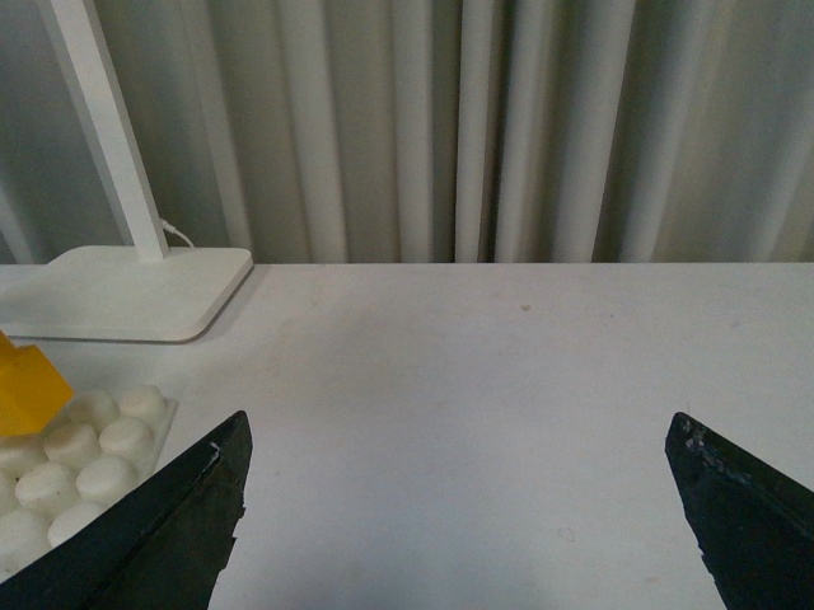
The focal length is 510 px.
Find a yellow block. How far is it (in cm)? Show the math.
Pixel: (26, 383)
Endpoints: (36, 347), (36, 433)
Apparent size = 433 - 347 = 86 px
Real size ≈ 4.5 cm
Distance = focal length × real size / apparent size = 510 × 4.5 / 86 = 26.7 cm
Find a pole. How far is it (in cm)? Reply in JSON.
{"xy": [103, 127], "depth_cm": 46.2}
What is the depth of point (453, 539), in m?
0.27
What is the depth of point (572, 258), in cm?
57.0
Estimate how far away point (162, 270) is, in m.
0.52
